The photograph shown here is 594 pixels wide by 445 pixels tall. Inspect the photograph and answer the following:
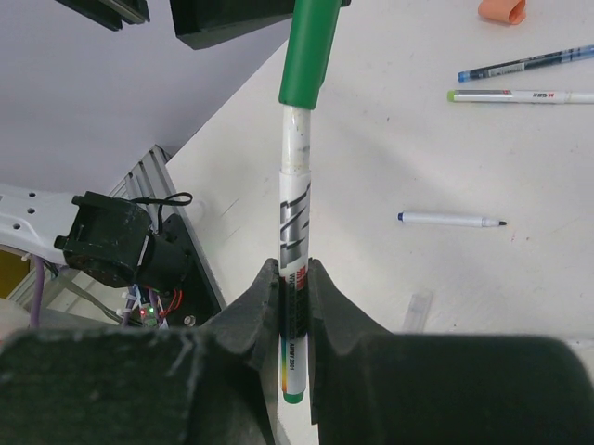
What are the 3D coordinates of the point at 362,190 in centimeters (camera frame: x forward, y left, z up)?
(37.4, -6.6, 3.6)

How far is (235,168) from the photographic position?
50.8 centimetres

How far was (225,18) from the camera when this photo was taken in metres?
0.151

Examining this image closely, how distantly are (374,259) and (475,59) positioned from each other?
0.771 feet

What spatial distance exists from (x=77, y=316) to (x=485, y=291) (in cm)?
59.6

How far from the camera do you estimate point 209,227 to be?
18.91 inches

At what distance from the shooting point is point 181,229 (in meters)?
0.499

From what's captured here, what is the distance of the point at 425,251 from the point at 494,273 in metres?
0.056

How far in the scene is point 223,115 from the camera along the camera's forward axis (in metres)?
0.590

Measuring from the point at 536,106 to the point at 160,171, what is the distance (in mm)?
544

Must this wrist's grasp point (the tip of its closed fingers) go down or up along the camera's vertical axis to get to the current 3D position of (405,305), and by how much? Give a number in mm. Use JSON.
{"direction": "down", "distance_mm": 49}

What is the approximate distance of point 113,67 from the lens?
572 mm

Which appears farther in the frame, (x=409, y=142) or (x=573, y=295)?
(x=409, y=142)

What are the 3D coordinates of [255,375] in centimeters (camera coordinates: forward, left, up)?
(5.8, 0.7, -2.4)

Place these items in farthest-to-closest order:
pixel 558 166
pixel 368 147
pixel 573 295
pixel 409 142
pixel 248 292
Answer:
pixel 368 147
pixel 409 142
pixel 558 166
pixel 573 295
pixel 248 292

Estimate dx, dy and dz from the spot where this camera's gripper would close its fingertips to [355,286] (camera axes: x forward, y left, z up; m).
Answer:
(0.181, -0.053, -0.038)

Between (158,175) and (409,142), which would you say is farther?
(158,175)

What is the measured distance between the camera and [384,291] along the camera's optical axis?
31.3 cm

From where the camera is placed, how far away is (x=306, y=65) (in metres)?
0.095

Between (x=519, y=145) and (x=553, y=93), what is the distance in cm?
5.1

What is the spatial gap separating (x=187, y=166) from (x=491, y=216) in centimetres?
44.8

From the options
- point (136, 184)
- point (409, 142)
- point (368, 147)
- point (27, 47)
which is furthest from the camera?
point (136, 184)

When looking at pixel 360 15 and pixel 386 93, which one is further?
pixel 360 15

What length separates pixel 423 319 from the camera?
0.935ft

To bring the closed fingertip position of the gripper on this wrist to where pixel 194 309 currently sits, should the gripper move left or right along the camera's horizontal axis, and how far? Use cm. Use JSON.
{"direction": "left", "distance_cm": 11.9}

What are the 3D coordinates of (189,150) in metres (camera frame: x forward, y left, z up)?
(0.598, 0.180, 0.124)

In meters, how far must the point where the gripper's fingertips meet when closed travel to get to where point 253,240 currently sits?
0.281
